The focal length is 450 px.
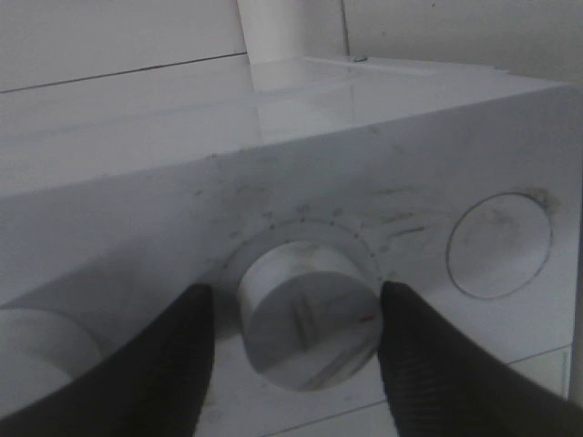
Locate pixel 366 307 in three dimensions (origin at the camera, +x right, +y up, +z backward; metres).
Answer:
(0.019, -0.027, -0.116)

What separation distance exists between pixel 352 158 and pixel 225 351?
0.065 m

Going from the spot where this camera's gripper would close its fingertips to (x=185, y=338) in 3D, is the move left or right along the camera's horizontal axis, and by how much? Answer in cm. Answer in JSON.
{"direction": "left", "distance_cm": 2.2}

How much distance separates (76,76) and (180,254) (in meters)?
0.812

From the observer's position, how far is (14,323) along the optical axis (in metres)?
0.105

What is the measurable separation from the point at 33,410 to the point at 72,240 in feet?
0.173

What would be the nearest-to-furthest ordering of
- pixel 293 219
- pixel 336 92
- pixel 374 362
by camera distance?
pixel 293 219, pixel 374 362, pixel 336 92

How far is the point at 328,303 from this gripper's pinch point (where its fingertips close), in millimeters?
13

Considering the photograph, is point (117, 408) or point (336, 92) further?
point (336, 92)

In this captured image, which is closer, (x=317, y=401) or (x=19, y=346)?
(x=19, y=346)

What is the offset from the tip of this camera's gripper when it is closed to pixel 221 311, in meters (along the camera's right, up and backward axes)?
(-0.019, 0.001, -0.005)

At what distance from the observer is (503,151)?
0.129m

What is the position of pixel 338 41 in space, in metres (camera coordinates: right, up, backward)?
(0.040, 0.137, -0.391)

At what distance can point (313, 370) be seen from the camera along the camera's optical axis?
11.9 cm

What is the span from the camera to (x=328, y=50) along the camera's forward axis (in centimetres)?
42.2

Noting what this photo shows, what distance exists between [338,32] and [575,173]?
0.943 feet

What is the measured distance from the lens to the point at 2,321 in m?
0.106

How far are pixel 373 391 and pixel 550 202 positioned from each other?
0.264ft

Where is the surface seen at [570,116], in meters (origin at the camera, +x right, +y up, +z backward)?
(0.080, 0.024, -0.131)

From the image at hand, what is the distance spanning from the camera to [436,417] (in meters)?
0.082

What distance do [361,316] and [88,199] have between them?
73 mm

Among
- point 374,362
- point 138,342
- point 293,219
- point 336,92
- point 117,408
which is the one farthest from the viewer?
point 336,92

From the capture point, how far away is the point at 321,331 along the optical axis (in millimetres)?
115

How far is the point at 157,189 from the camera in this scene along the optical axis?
4.40 inches

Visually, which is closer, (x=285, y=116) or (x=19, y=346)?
(x=19, y=346)

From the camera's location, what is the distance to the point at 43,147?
15.5 centimetres

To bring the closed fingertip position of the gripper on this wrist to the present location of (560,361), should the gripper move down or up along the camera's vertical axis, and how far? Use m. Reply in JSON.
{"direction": "down", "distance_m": 0.026}
